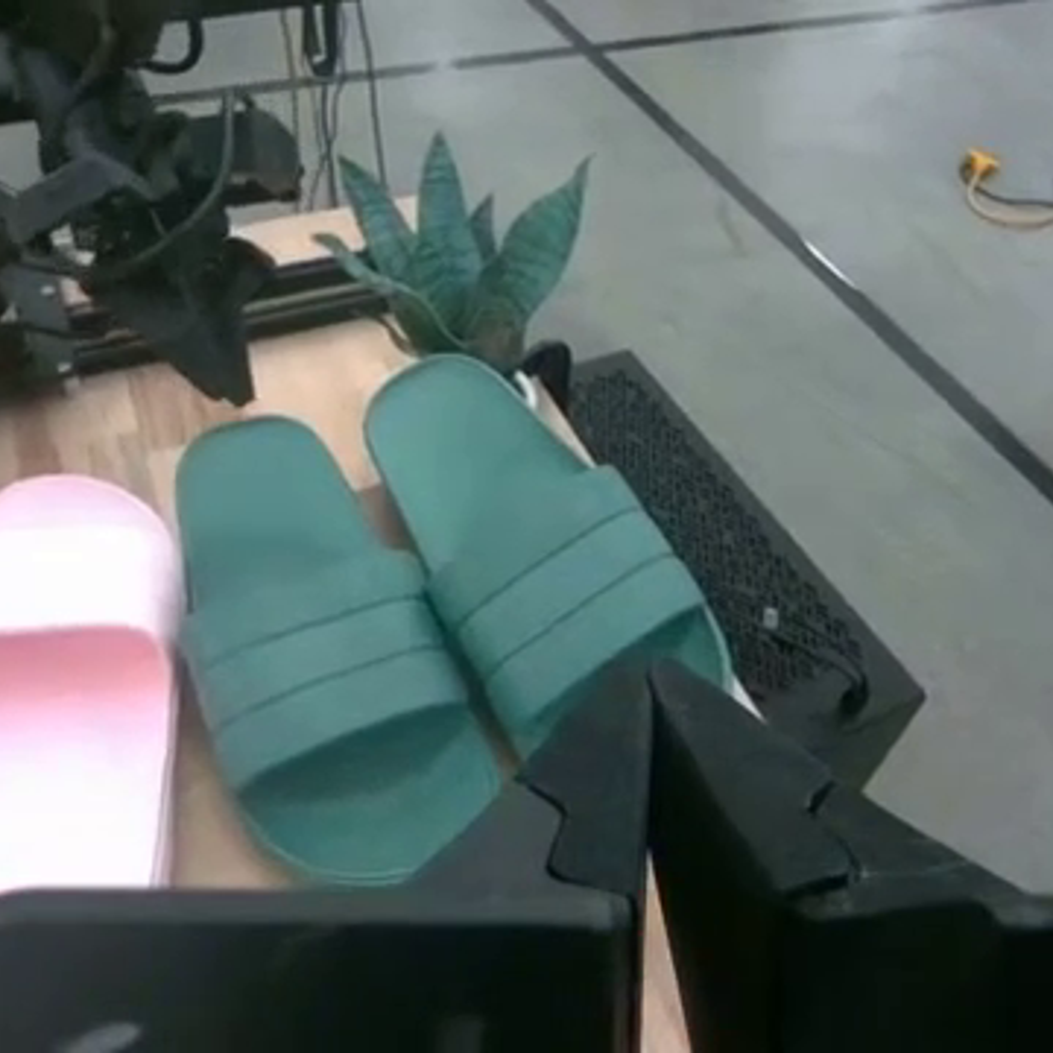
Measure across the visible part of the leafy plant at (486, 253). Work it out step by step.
Real span ≈ 13.1 cm
Opposite edges: (361, 228), (561, 269)
Span in the image = sqrt((561 - 361)^2 + (269 - 228)^2) = 204 px
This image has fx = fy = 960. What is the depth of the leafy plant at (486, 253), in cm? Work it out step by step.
Distance = focal length * real span / span in the image = 960 * 13.1 / 204 = 61.6 cm
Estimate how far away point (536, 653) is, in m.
0.377
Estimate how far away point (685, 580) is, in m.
0.383
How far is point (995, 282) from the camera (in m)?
2.492
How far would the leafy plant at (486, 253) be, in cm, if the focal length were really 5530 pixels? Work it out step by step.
Distance = focal length * real span / span in the image = 5530 * 13.1 / 204 = 355.1 cm
